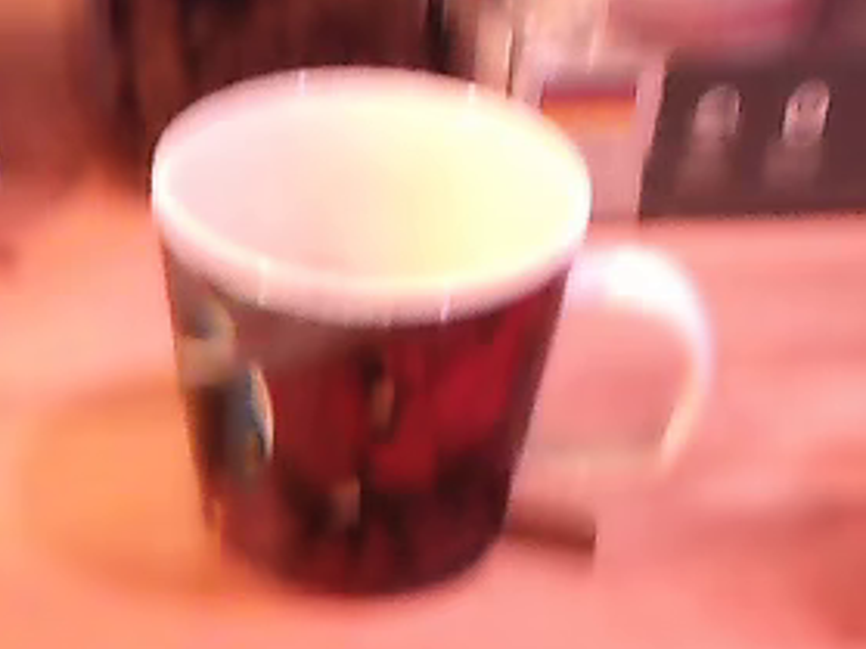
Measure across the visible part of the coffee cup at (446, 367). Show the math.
Actual size ≈ 10.3 cm
Endpoints: (400, 74), (477, 558)
Size in pixels = √((477 - 400)² + (558 - 74)²) = 490 px
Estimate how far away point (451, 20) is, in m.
0.42
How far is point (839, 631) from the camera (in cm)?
28.9
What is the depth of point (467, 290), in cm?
23.8
